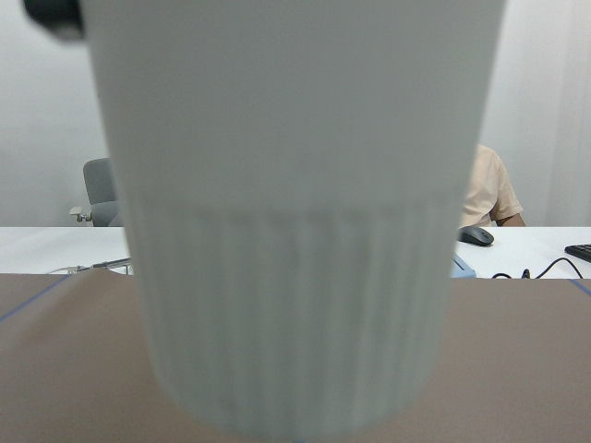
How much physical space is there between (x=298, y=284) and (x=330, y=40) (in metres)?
0.094

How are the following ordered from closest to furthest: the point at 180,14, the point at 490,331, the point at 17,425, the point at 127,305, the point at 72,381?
the point at 180,14
the point at 17,425
the point at 72,381
the point at 490,331
the point at 127,305

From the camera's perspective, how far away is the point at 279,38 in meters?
0.140

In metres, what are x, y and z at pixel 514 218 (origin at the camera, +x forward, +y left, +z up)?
(1.623, -0.829, 0.007)

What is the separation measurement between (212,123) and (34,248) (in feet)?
4.105

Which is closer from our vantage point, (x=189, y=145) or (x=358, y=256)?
(x=189, y=145)

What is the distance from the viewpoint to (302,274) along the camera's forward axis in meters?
0.175

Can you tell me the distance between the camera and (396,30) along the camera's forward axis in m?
0.148

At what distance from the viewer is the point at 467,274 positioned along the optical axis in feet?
2.831

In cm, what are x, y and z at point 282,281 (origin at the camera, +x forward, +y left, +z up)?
(17.6, 0.6, -2.5)

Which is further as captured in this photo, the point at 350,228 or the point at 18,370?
the point at 18,370

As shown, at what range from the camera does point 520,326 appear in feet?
1.698

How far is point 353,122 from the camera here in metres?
0.154

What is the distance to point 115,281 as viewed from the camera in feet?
2.213

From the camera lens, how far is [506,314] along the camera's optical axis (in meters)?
0.550

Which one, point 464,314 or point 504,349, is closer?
point 504,349

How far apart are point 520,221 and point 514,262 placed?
0.692 meters

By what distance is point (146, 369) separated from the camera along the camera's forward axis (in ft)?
1.448

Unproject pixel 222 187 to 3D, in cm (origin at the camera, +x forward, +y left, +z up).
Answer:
(15.9, 2.8, 1.2)

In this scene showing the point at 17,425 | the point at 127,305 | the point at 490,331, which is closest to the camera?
the point at 17,425

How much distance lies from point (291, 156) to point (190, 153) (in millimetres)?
37

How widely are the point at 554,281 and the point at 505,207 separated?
1.049 meters

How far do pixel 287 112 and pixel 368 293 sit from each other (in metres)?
0.090
